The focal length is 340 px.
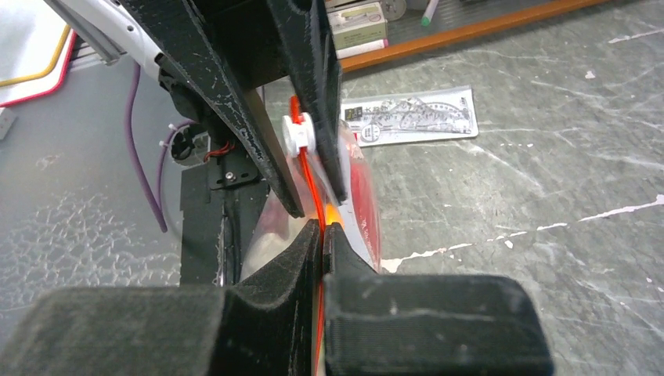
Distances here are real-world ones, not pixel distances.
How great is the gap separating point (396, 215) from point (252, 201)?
0.604 ft

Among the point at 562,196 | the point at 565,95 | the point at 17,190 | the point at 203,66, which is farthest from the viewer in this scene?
the point at 17,190

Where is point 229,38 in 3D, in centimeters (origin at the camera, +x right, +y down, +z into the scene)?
(-4.9, -6.6, 15.1)

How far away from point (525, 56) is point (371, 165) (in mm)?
266

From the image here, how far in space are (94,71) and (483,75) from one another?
2.277 ft

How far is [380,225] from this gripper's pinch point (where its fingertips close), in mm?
248

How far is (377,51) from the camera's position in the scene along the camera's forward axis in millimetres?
491

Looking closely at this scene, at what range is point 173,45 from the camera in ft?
0.395

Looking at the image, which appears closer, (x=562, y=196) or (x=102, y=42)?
(x=562, y=196)

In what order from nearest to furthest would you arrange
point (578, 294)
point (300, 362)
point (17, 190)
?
point (300, 362) < point (578, 294) < point (17, 190)

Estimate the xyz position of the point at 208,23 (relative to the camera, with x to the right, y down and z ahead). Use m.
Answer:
(-0.050, -0.063, 0.130)

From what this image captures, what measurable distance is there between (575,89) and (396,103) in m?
0.224

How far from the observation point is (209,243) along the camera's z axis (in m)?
0.417

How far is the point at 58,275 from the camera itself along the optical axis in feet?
1.453

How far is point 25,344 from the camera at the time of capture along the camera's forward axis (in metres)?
0.031

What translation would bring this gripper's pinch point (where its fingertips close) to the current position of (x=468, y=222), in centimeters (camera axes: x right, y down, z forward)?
(14.9, 2.1, 22.4)

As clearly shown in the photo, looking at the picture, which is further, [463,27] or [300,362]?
[463,27]

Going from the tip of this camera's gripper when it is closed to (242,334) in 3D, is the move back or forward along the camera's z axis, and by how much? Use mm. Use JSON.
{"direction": "back", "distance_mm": 110}

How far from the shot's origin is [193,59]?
124mm

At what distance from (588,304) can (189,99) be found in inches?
18.01

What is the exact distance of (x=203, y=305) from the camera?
33 millimetres

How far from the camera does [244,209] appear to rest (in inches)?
17.11

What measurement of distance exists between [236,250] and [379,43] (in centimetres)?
34.6

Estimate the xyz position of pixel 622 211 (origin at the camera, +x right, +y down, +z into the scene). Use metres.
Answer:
(0.295, 0.025, 0.348)

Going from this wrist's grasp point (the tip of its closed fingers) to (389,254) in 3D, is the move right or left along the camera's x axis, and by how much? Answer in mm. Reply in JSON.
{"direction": "right", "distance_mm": 62}

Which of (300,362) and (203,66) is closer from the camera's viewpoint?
(300,362)

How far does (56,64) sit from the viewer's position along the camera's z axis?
2.170ft
